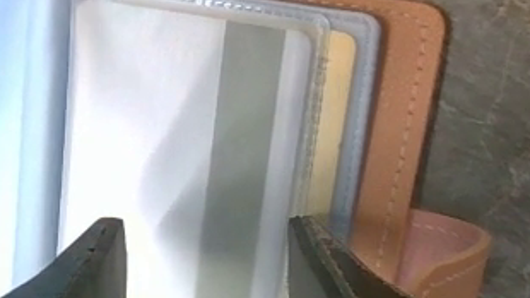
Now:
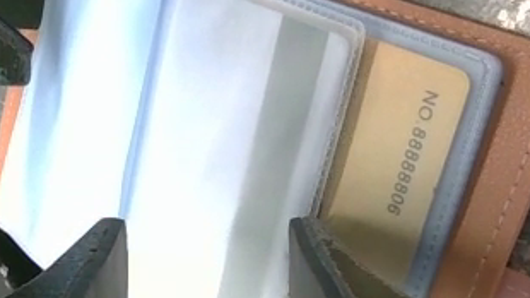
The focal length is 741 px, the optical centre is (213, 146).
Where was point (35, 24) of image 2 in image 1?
out of view
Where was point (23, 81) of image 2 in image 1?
out of view
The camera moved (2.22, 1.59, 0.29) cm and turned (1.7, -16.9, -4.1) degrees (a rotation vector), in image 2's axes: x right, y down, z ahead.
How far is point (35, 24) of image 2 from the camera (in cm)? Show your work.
Match in image 1: out of view, so can't triangulate
Depth: about 21.5 cm
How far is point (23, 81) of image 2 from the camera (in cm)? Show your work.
Match in image 1: out of view, so can't triangulate
Depth: about 19.7 cm
